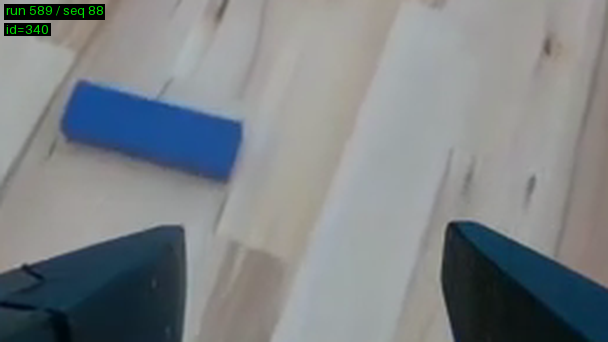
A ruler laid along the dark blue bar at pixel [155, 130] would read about 7.7 cm.
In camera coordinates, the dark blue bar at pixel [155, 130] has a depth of 32.4 cm.
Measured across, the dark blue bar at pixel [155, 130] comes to 2.8 cm.
